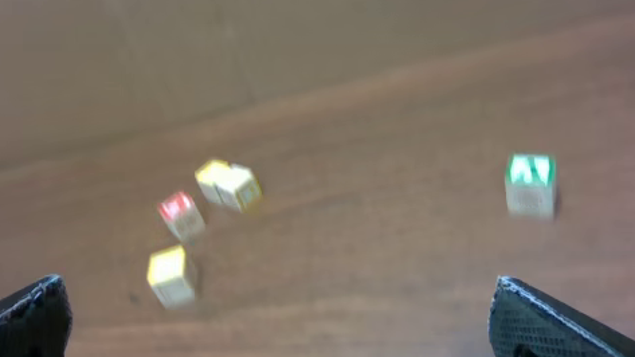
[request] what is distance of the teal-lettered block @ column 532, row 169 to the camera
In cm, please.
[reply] The depth is 32.1 centimeters.
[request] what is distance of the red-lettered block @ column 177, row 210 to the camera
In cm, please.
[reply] The depth is 42.7 centimeters.
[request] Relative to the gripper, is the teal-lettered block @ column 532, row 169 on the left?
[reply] Nope.
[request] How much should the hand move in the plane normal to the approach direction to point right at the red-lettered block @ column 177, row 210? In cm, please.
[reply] It's 9.9 centimeters left and 16.7 centimeters down.
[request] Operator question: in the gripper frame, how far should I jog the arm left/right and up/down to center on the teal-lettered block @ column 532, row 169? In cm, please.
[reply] You'd move 18.8 centimeters right and 8.1 centimeters down.
